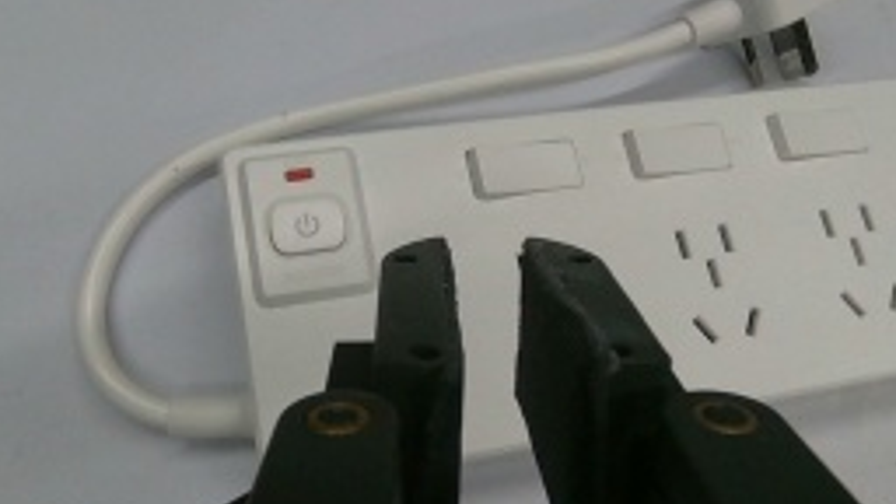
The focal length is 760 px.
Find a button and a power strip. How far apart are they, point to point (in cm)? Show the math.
Button: at (530, 166), depth ≈ 19.8 cm
Power strip: at (782, 211), depth ≈ 20.5 cm
Offset in the image plane ≈ 7.0 cm
Depth offset = 20.5 − 19.8 = 0.7 cm
Straight-line distance = √(offset in the image plane² + depth offset²) = √(7.0² + 0.7²) = 7.0 cm
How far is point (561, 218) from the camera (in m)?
0.196
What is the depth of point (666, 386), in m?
0.079
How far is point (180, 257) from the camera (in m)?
0.204
